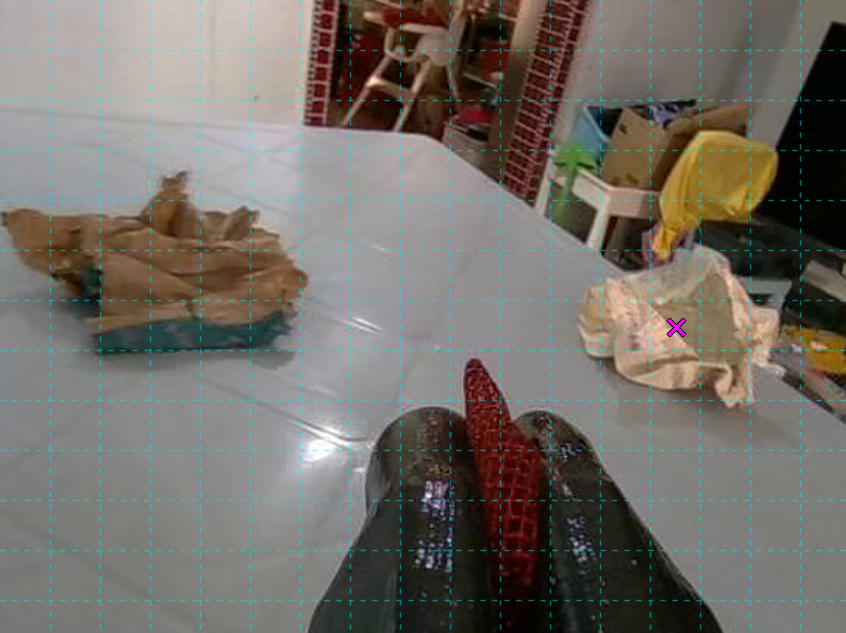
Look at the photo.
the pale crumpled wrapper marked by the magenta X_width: 5 inches
